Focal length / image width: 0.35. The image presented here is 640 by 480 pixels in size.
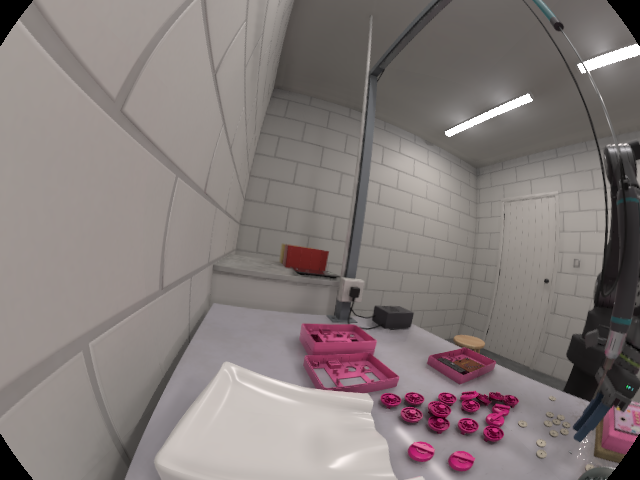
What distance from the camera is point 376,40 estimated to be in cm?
117.3

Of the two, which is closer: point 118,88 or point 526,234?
point 118,88

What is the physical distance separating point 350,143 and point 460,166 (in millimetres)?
1772

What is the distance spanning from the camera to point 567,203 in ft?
4.505

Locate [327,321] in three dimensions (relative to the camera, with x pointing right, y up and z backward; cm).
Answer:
(2.9, -31.8, -84.1)

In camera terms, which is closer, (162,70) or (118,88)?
(118,88)

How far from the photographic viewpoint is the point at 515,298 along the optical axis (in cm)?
195.4

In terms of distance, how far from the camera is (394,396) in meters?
0.342

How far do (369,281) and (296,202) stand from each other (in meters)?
1.083

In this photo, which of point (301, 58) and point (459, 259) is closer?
point (301, 58)

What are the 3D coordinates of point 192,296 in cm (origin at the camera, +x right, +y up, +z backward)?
(-37.4, -16.6, -57.4)

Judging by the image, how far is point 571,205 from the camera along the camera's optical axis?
4.333 feet

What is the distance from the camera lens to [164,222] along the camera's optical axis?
32.5cm

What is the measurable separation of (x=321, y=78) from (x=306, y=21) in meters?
0.688

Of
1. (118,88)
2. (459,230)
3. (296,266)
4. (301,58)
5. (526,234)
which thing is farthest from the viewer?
(459,230)

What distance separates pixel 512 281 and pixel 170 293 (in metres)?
3.197

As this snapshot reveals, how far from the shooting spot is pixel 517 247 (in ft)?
6.719

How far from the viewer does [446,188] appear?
2.584 m

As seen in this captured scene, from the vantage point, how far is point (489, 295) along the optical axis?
2.354m

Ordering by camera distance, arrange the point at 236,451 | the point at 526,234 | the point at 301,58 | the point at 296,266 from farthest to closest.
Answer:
the point at 526,234 → the point at 301,58 → the point at 296,266 → the point at 236,451

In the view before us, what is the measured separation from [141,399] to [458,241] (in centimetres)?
326.3

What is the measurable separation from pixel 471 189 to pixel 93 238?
366.3 cm

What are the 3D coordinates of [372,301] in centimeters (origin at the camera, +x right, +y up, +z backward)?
(55.4, -64.9, -227.6)
